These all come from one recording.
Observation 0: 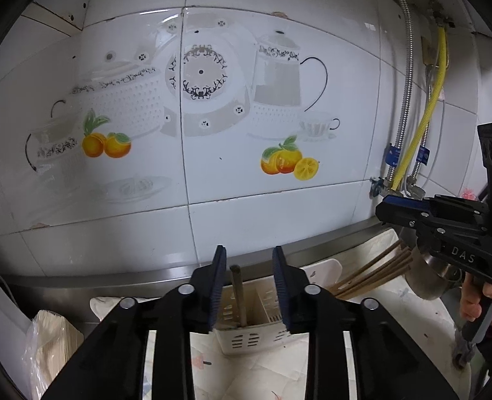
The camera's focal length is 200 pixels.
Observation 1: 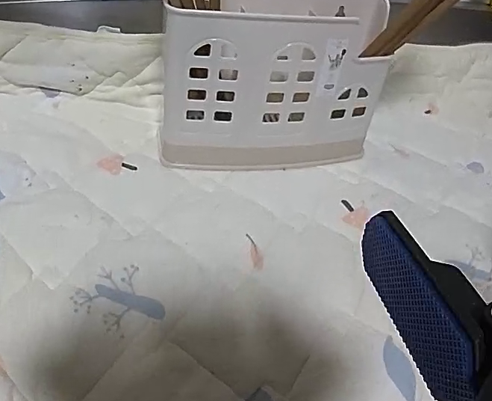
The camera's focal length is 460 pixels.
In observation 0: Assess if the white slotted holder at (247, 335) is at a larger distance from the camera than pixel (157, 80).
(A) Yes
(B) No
A
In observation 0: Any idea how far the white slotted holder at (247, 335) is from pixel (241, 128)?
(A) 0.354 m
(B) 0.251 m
B
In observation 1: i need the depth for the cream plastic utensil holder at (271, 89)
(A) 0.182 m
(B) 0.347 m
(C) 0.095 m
B
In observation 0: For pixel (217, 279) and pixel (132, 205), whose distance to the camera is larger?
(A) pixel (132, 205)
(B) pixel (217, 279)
A
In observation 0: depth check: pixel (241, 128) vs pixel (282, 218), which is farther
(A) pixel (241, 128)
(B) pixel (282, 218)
B
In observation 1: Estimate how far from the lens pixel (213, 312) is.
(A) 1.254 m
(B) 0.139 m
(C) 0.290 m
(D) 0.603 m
C
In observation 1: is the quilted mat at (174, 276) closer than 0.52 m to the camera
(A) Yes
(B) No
A
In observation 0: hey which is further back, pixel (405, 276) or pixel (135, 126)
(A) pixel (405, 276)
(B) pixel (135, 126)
A
